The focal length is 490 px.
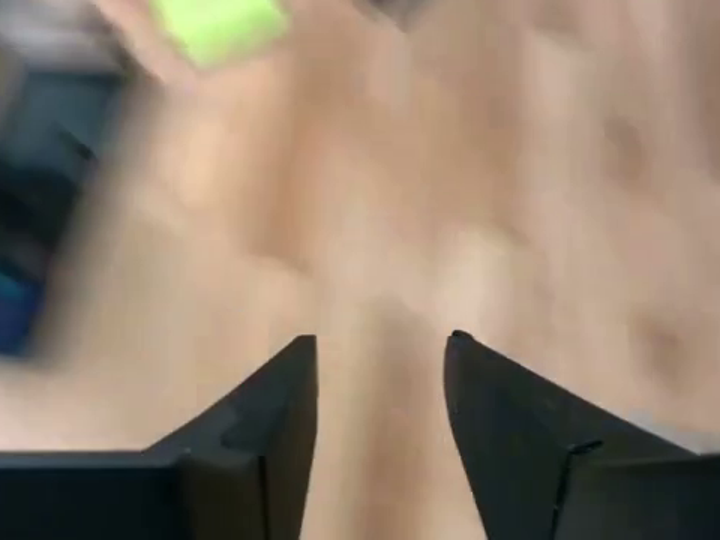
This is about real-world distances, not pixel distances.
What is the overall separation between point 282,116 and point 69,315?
0.183m

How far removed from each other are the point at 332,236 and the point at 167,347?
0.374 ft

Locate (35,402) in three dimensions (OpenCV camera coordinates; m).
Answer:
(-0.183, 0.075, 0.265)

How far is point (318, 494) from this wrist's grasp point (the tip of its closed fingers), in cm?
16.0

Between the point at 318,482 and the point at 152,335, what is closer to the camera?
the point at 318,482

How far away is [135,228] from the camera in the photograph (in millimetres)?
302

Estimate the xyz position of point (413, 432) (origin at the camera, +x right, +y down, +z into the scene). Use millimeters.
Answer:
(27, 82, 246)

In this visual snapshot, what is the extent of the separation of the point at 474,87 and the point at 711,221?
0.159m

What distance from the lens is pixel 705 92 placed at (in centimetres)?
30.6

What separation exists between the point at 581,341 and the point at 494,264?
60mm

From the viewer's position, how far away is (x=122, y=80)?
1.141 ft

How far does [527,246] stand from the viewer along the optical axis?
0.278 metres

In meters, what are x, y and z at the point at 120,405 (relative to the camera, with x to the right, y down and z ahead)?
(-0.132, 0.075, 0.261)

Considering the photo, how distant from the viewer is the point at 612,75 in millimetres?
316

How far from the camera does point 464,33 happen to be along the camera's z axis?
338 millimetres

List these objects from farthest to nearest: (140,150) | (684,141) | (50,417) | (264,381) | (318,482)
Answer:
(140,150) > (684,141) > (50,417) > (318,482) > (264,381)

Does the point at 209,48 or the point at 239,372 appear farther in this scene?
the point at 209,48

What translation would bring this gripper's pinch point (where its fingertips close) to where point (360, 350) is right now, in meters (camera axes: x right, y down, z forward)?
(-0.006, 0.023, 0.153)

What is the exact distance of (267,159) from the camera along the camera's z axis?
31.3 cm

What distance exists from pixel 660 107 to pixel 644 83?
0.065ft

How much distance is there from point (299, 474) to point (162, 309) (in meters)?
0.225

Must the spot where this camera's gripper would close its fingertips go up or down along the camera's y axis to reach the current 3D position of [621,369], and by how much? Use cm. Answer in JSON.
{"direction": "down", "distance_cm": 3.1}

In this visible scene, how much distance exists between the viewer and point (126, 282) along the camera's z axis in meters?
0.288

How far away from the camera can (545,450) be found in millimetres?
65

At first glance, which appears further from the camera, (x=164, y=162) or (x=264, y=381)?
(x=164, y=162)

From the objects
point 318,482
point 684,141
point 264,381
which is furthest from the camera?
point 684,141

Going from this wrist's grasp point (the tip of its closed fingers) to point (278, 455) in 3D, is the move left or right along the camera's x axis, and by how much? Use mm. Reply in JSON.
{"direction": "left", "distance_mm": 18}
